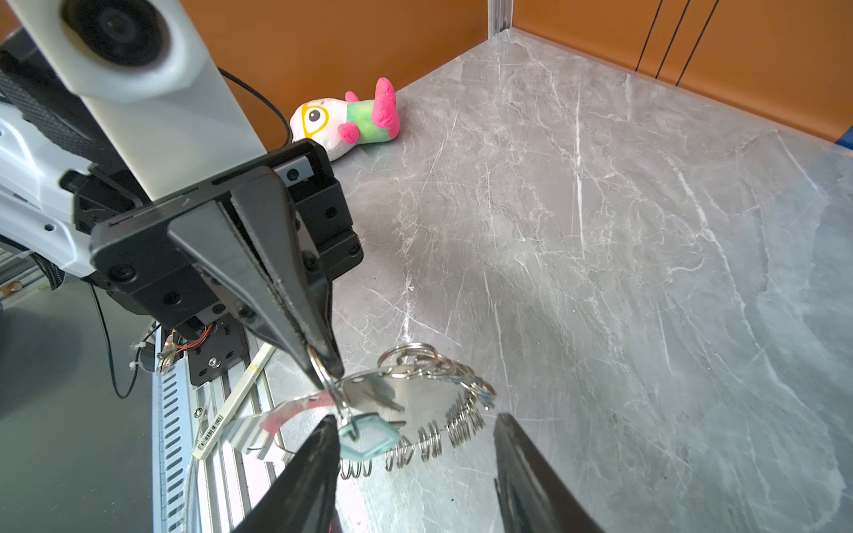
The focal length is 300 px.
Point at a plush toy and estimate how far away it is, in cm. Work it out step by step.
Position in the image: (342, 125)
Opposite edges: (294, 139), (396, 106)
Size in pixels = √((396 − 294)² + (139 − 106)²) = 107 px
Real size ≈ 17.5 cm
Depth = focal length × real size / size in pixels = 300 × 17.5 / 107 = 49.1 cm
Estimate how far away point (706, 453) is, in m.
0.239
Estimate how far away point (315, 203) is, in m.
0.154
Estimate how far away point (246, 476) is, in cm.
30.1
